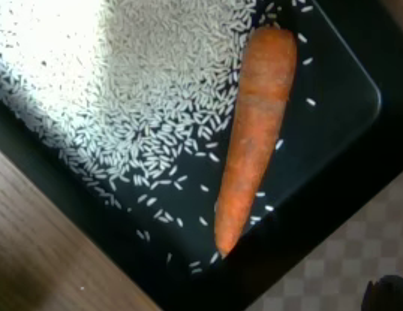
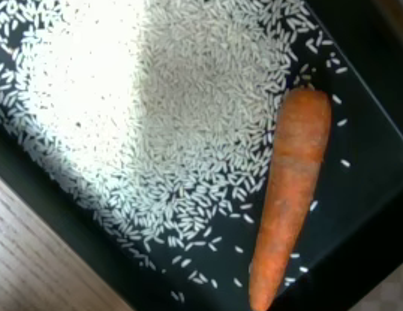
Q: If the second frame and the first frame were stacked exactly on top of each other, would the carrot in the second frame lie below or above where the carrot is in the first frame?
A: below
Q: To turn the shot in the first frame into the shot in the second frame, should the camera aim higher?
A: yes
